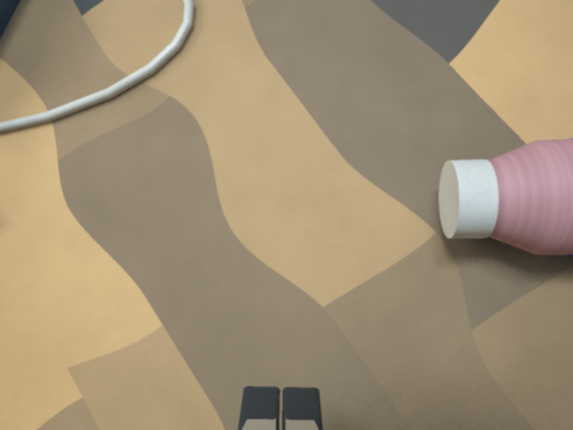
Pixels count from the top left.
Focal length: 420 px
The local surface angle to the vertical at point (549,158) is 52 deg.
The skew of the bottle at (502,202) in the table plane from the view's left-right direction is 0 deg.
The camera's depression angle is 79 deg.
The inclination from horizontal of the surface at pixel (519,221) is 45 deg.
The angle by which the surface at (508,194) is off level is 23 deg.
